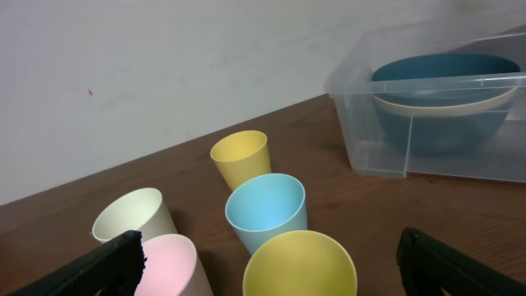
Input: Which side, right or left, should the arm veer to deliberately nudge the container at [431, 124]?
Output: right
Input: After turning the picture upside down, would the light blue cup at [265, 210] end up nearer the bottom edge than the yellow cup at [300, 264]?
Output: yes
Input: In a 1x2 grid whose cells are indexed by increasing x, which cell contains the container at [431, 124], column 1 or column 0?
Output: column 1
